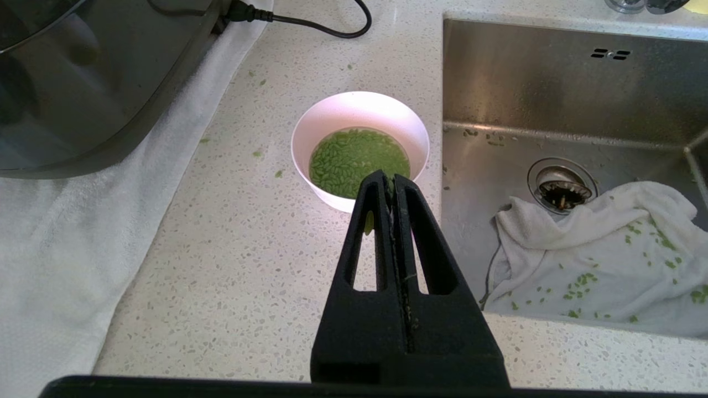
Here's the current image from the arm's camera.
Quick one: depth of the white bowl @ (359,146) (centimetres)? Close to 35.3 cm.
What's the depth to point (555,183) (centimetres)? Its depth is about 61.5 cm.
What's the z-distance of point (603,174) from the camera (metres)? 0.624 m or so.
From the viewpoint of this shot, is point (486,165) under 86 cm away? Yes
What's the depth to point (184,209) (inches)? About 13.7 in.
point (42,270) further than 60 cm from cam No
